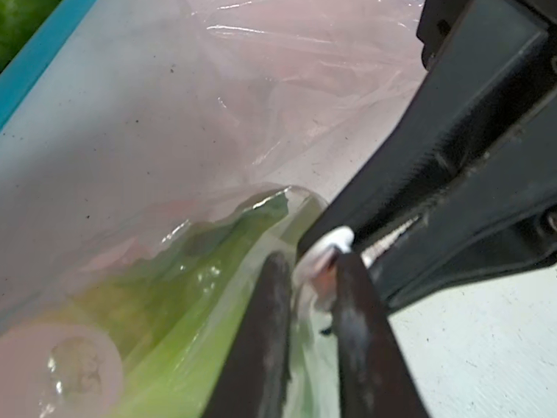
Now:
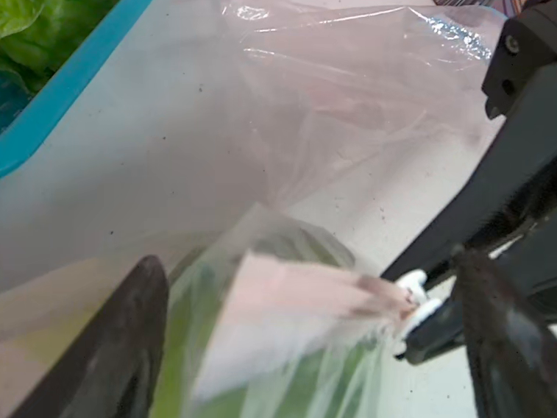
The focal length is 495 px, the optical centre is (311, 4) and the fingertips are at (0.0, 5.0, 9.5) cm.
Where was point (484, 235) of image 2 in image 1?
[419, 183]
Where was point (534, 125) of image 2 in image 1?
[467, 58]
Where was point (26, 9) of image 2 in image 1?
out of view
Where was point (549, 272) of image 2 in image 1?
[490, 216]
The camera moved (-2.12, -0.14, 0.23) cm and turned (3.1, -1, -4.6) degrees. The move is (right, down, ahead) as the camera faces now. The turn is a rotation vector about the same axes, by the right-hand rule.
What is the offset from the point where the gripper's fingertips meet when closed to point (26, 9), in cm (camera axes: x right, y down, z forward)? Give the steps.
In image 1: out of view, so can't triangulate
Depth by eye ~ 26.3 cm
Right of the camera = (x - centre x) * depth / focal length = (26 - 311) * 26.3 / 495 = -15.1 cm
Down from the camera = (y - centre y) * depth / focal length = (9 - 4) * 26.3 / 495 = 0.3 cm
From the fingertips = (right, down, depth) - fingertips = (-15.1, 0.3, 26.3) - (0.0, 5.0, 9.5) = (-15.1, -4.7, 16.8) cm
Would the fingertips close on that exact spot? no
